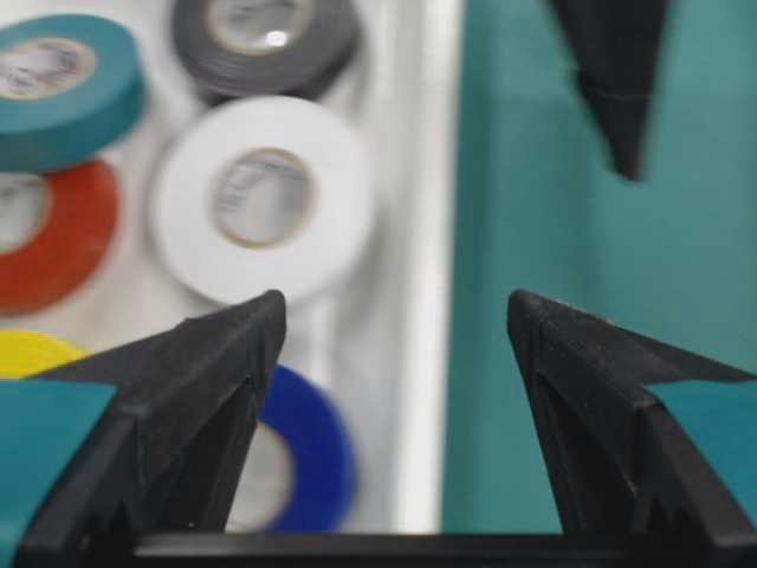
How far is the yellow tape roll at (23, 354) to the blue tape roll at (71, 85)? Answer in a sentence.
The segment joining the yellow tape roll at (23, 354) and the blue tape roll at (71, 85) has a length of 0.092 m.

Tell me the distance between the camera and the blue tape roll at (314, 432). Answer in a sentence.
In this image, the depth of the blue tape roll at (314, 432) is roughly 0.232 m.

